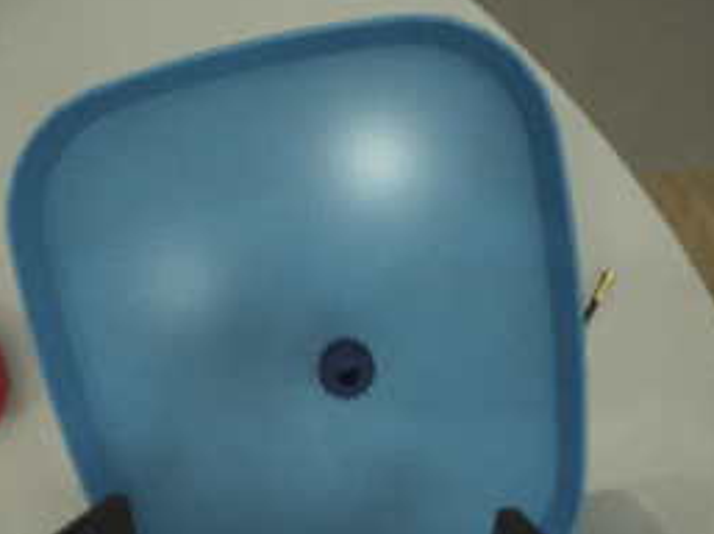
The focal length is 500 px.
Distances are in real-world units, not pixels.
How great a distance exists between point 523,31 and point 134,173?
0.761 metres

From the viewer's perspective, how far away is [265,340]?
0.190 metres

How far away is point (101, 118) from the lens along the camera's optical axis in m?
0.179

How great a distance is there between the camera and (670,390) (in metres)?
0.206

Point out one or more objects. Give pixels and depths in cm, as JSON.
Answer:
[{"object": "gear", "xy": [345, 376], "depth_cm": 18.6}, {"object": "bolt", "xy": [598, 296], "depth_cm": 19.4}, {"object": "tray", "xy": [281, 254], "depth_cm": 18.8}]

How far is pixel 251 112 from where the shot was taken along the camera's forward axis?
18.3 centimetres

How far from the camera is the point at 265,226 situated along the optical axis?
0.611 feet

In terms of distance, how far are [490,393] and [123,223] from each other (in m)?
0.165

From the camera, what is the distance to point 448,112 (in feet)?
0.613

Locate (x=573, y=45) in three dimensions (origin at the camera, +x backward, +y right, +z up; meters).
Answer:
(-0.668, 0.329, 0.349)

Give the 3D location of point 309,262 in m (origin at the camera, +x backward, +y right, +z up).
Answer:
(-0.188, -0.018, 0.002)

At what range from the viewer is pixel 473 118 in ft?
0.615

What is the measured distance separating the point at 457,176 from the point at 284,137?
6.7 centimetres

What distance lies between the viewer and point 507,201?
191 mm

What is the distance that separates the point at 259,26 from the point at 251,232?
8.5 cm
